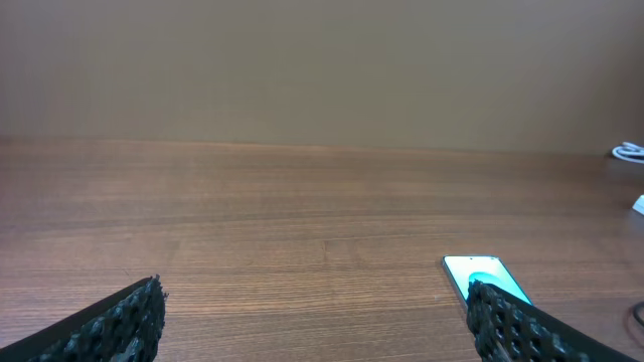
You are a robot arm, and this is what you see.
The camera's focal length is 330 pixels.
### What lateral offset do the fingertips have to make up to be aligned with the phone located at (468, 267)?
right: 161mm

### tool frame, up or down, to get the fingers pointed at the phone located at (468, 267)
down

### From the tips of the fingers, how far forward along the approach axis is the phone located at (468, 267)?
209mm

